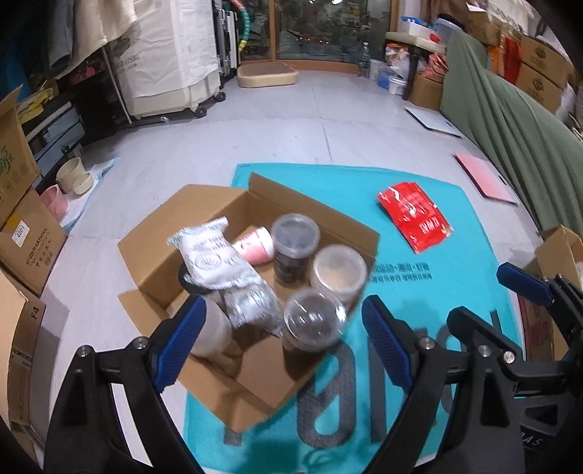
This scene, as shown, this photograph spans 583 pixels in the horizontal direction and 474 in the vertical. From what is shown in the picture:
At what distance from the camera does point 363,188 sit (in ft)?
1.586

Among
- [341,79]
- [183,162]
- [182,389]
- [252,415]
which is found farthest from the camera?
[341,79]

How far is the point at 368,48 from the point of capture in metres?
1.176

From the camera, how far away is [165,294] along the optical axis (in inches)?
11.62

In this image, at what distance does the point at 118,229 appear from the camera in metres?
0.435

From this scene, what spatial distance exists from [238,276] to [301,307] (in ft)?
0.271

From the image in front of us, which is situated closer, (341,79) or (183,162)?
(183,162)

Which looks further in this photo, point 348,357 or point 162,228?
point 162,228

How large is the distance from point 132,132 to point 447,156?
4.515 ft

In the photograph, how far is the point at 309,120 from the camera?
746 mm

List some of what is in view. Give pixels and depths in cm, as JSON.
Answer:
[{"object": "pink cup", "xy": [255, 245], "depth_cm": 32.4}, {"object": "white printed pouch", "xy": [215, 259], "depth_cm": 22.9}]

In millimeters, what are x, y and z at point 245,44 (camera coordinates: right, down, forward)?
(-315, -1508, 1297)

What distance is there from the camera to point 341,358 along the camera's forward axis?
0.889 ft

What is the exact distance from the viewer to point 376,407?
218 mm

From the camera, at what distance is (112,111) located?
2.652ft

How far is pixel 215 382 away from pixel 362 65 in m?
1.940

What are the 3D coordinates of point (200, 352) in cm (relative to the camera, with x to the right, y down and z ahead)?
(-7.8, 11.0, 17.7)

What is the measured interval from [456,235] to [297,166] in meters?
0.413
